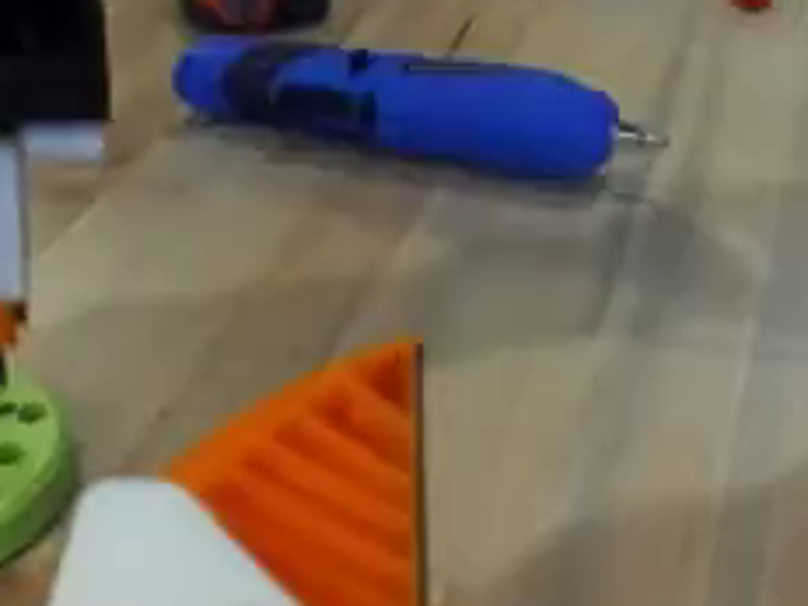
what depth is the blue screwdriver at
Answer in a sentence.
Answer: It's roughly 536 millimetres from the lens.
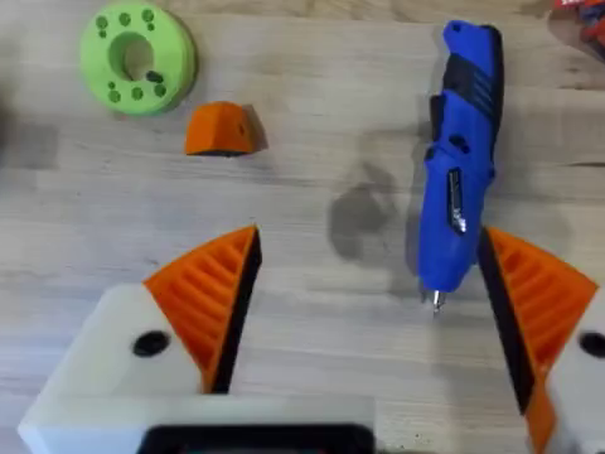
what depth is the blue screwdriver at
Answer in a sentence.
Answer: It's roughly 336 millimetres from the lens.
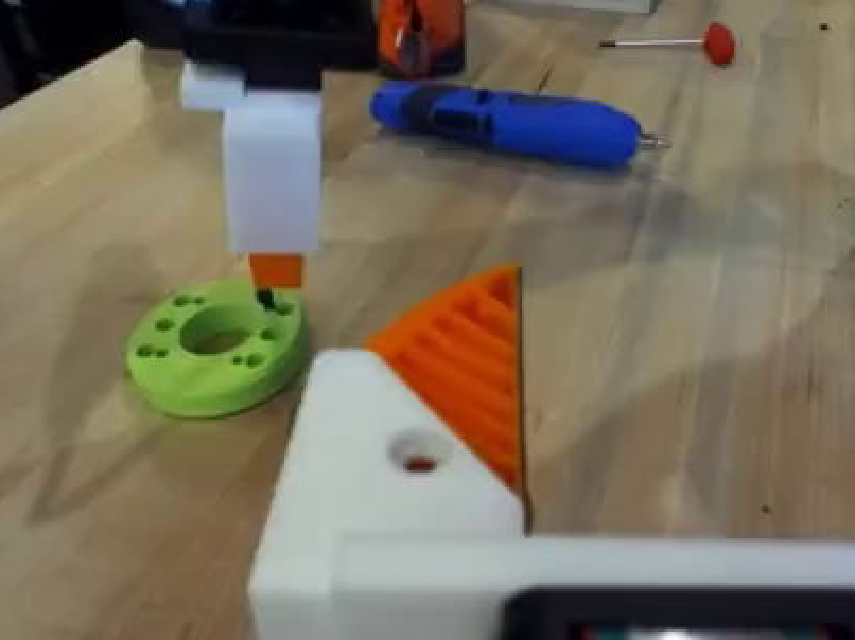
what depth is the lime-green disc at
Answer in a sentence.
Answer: It's roughly 409 millimetres from the lens.
